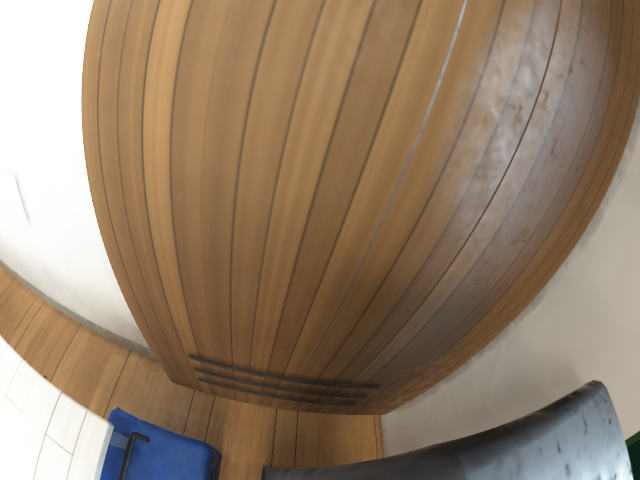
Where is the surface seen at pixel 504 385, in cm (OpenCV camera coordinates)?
(67.0, 52.8, 60.0)

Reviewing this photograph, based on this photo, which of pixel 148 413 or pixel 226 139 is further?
pixel 148 413

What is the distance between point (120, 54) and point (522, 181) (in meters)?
0.72

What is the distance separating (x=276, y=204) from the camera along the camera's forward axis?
14.86 inches

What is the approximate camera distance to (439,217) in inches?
15.11

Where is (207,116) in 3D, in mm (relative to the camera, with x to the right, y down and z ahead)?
(-160, -176, 294)

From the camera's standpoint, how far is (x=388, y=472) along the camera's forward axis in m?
0.11

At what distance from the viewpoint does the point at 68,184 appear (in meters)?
0.54

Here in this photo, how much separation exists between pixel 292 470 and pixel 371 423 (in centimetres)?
121.1

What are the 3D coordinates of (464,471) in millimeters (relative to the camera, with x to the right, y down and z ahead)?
(86, 138, 80)

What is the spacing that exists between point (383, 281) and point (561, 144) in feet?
1.53

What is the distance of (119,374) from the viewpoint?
3.354ft

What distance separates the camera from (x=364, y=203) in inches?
14.71

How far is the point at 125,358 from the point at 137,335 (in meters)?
0.30

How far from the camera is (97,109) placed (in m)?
0.26

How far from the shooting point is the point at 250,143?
0.32 meters

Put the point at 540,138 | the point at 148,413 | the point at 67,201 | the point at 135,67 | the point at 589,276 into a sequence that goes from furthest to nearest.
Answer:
1. the point at 148,413
2. the point at 67,201
3. the point at 589,276
4. the point at 540,138
5. the point at 135,67

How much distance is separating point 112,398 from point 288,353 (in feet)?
4.43

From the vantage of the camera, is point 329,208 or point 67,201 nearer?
point 329,208

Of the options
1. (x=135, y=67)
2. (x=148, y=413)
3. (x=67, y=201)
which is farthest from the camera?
(x=148, y=413)

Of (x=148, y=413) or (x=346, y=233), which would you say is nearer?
(x=346, y=233)

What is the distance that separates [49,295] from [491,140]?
8.267ft

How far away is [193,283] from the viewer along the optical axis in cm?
49.1
